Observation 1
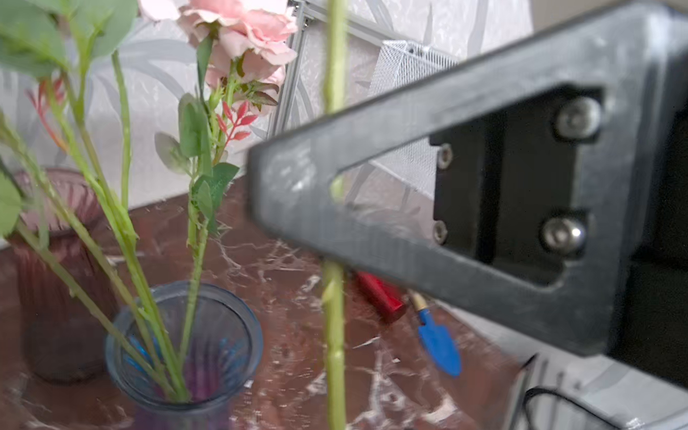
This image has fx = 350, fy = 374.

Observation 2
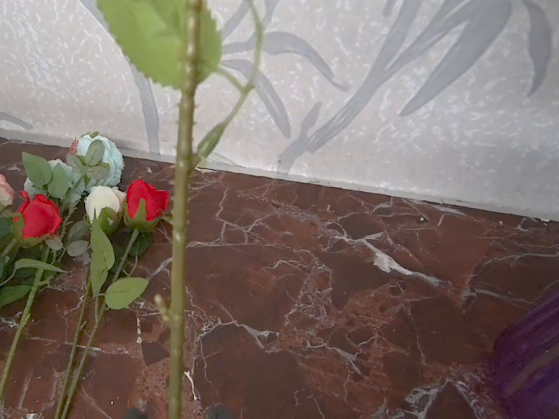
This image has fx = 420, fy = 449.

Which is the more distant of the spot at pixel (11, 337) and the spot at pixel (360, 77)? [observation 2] spot at pixel (360, 77)
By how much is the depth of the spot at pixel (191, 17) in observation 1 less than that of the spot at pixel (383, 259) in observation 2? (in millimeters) 294
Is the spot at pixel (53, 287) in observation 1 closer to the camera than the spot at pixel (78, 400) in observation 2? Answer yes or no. yes
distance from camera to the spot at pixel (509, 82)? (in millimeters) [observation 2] 501
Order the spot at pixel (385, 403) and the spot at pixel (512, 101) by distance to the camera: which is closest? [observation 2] spot at pixel (385, 403)
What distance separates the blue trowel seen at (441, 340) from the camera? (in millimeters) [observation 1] 619
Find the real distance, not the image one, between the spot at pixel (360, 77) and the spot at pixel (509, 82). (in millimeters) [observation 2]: 141
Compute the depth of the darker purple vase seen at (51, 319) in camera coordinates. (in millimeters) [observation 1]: 321
